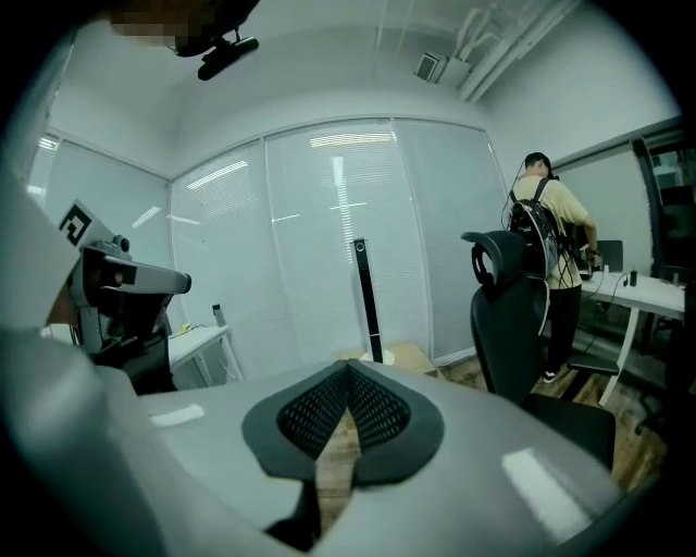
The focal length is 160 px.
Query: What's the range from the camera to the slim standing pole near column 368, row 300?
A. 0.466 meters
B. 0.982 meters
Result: B. 0.982 meters
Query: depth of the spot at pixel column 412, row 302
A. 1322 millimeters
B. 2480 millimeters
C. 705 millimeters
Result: A. 1322 millimeters
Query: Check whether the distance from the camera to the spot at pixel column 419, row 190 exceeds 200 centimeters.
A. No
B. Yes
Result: A. No
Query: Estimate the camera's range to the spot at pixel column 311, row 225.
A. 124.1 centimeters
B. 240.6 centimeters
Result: A. 124.1 centimeters
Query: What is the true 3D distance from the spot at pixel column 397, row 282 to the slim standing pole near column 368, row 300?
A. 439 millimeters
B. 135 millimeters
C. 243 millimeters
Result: A. 439 millimeters
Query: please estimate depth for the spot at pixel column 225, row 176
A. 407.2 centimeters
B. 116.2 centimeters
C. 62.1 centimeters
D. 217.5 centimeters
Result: B. 116.2 centimeters
